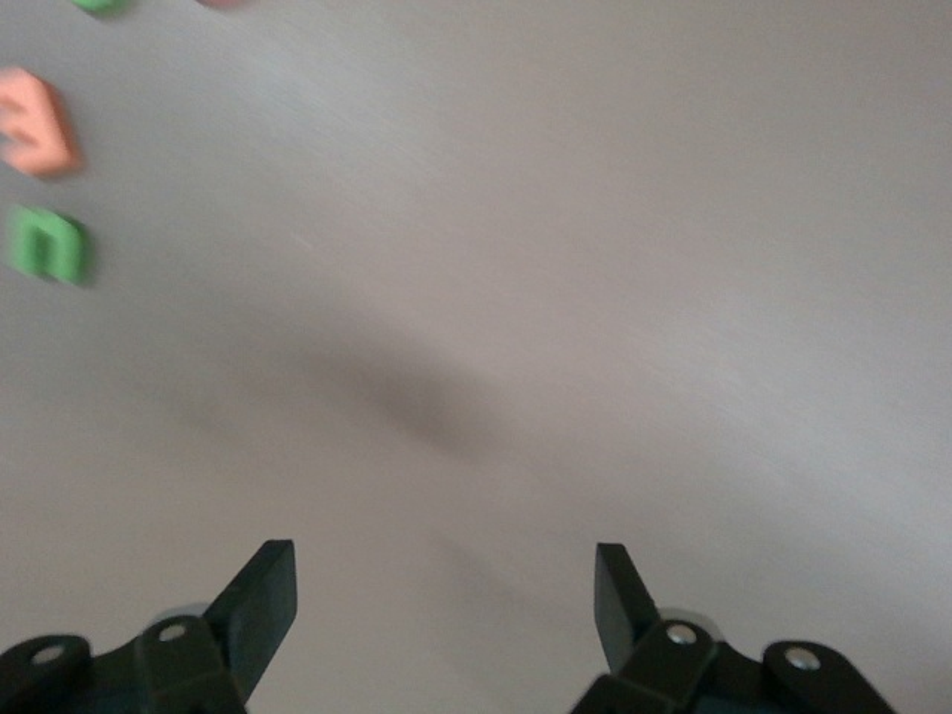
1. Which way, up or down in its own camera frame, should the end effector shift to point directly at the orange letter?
up
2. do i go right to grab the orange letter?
no
